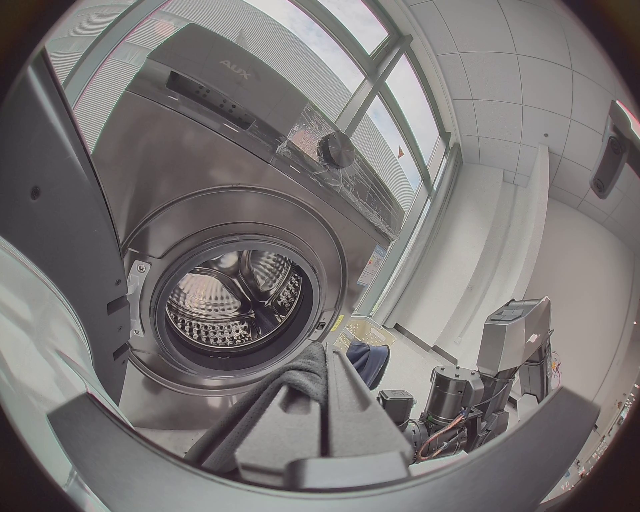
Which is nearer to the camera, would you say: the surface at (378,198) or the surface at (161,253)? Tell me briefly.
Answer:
The closer one is the surface at (161,253).
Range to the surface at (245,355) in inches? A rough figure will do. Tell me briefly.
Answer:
Roughly 15 inches from the viewpoint.
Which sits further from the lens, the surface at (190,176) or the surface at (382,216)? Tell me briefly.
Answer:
the surface at (382,216)
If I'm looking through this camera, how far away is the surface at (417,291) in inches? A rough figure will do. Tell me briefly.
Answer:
Around 86 inches.
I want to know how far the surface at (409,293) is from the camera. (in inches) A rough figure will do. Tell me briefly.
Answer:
Its depth is about 89 inches.
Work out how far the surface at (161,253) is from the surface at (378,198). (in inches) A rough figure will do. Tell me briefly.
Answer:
About 15 inches apart.
